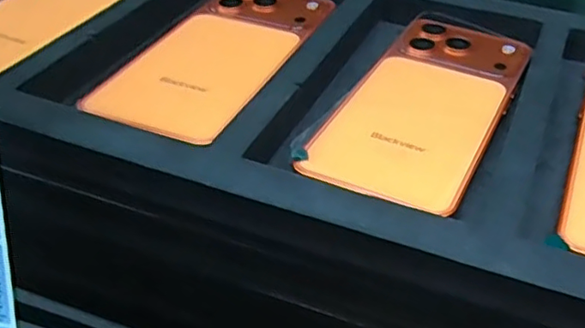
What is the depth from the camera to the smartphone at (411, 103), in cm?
28.9
